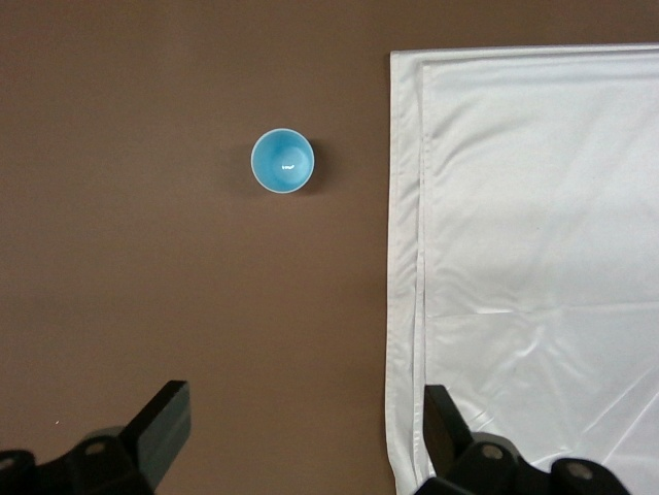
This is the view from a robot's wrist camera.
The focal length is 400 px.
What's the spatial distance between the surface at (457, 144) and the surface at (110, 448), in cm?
54.1 cm
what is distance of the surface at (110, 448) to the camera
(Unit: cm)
10.6 cm
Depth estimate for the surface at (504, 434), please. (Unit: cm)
61.3 cm
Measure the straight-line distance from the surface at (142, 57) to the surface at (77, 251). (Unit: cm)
29.4 cm
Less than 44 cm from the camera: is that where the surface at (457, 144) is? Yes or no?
no
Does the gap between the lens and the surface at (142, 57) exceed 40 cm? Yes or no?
yes
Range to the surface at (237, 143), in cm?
56.1 cm
